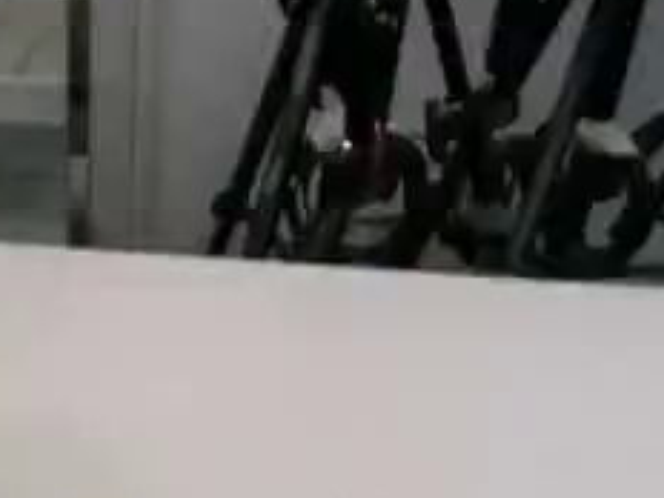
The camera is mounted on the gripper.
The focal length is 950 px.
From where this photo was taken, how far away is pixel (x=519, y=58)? 993 mm
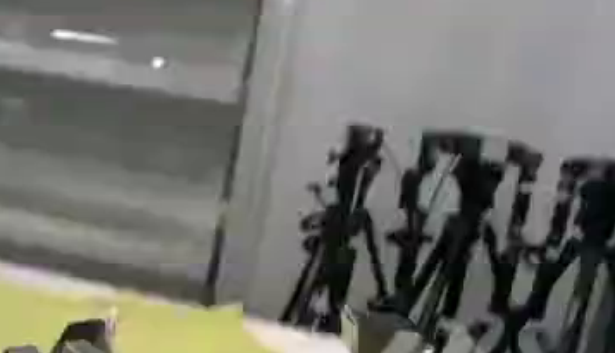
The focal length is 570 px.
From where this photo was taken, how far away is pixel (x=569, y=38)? 1183 mm
